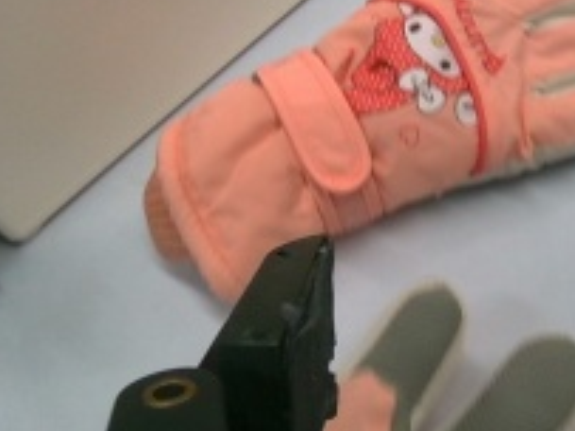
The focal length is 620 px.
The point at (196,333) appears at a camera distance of 23.3 centimeters.
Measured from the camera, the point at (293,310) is 8.1 centimeters away.
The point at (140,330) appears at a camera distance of 24.3 centimeters.
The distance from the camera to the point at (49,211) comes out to 29.1 centimeters.
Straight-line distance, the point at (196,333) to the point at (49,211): 10.0 centimeters.
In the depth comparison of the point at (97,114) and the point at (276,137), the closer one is the point at (276,137).
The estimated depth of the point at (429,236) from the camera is 22.2 centimeters.
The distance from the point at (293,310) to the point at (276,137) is 14.0 centimeters.
